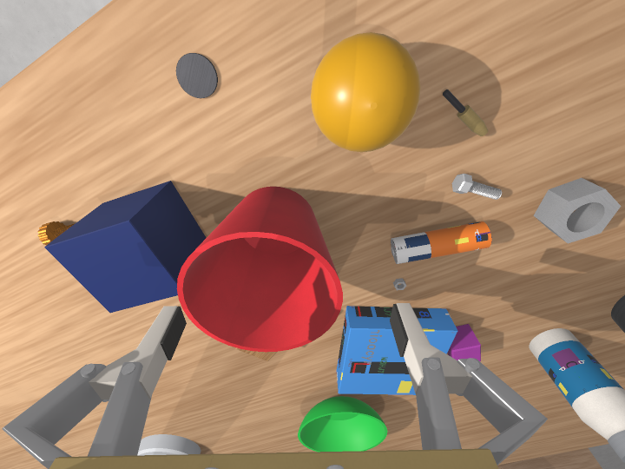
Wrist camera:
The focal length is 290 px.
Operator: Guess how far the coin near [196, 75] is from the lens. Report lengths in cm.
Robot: 17.2 centimeters
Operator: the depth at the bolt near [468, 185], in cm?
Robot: 20.1 centimeters
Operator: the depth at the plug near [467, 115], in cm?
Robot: 18.0 centimeters
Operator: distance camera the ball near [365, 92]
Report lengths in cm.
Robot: 12.9 centimeters
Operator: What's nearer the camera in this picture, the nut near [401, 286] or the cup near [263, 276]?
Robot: the cup
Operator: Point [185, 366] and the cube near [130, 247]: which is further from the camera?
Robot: point [185, 366]
